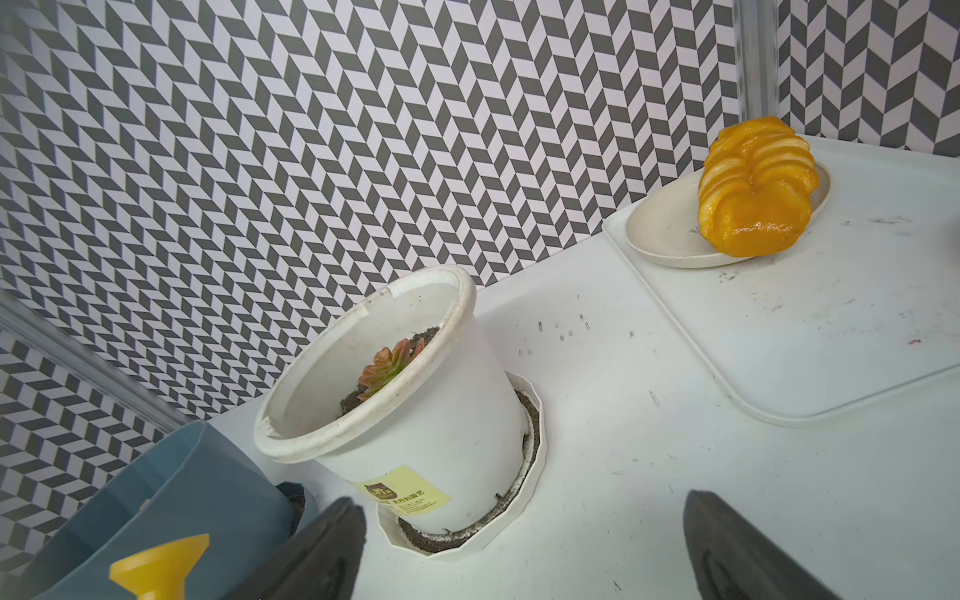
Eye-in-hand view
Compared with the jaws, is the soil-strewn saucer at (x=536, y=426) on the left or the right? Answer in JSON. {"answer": "right"}
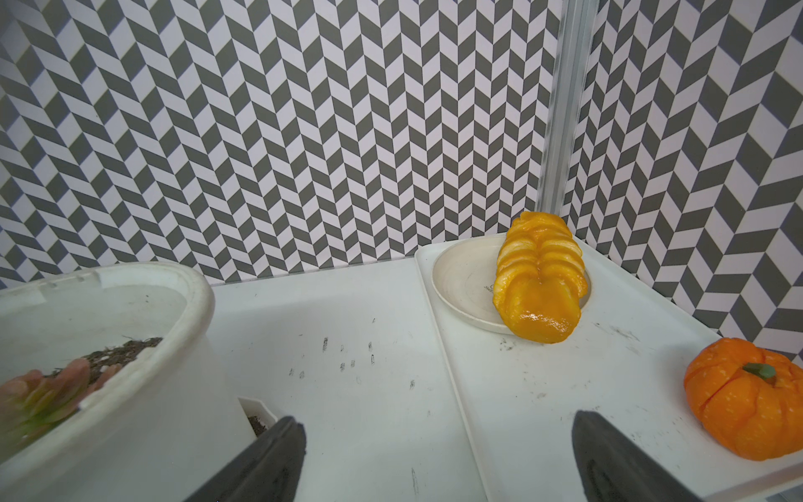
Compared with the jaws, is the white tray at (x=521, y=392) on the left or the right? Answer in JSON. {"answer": "right"}
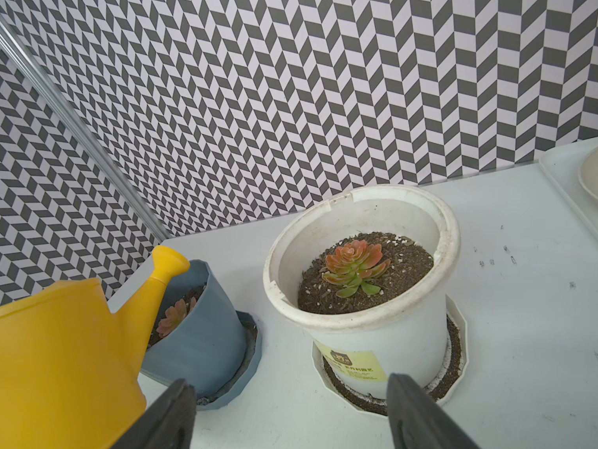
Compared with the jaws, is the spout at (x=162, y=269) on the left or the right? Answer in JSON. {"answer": "left"}
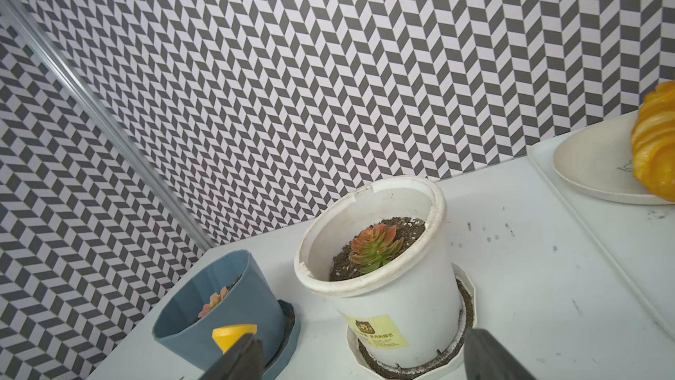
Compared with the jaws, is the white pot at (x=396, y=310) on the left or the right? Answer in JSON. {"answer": "right"}
